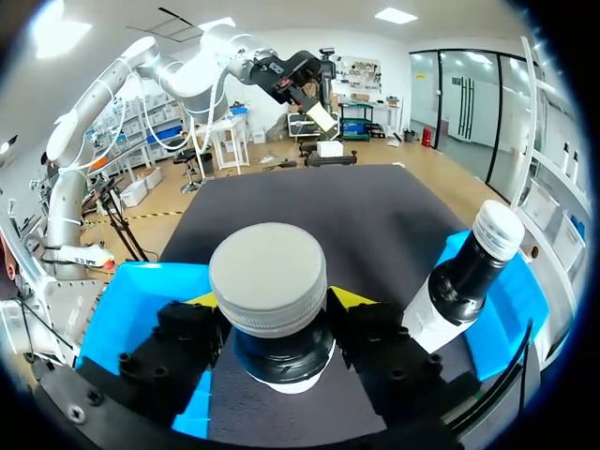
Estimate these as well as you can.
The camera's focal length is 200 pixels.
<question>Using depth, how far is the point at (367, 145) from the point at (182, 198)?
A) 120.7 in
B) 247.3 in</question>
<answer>A</answer>
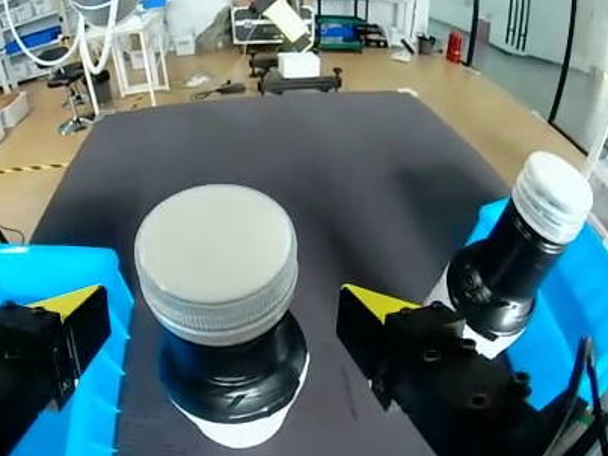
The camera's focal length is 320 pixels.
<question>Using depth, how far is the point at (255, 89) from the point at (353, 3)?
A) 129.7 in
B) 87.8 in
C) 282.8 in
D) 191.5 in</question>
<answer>B</answer>
